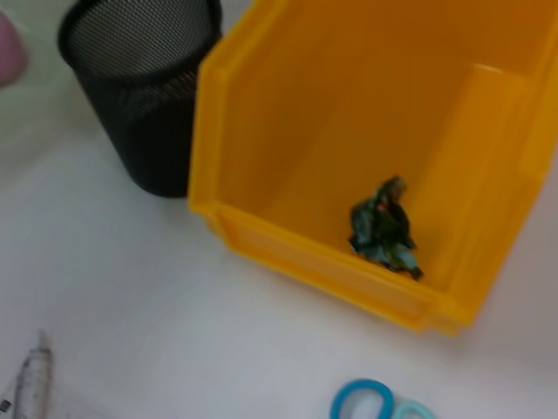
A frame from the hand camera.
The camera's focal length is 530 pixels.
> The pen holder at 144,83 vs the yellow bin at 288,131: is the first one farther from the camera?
no
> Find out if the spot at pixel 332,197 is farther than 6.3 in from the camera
yes
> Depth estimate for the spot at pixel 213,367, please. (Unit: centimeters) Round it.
27 cm
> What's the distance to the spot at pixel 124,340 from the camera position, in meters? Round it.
0.28 m
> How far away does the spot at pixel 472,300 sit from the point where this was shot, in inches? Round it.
8 in
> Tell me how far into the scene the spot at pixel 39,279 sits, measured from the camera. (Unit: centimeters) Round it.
31 cm
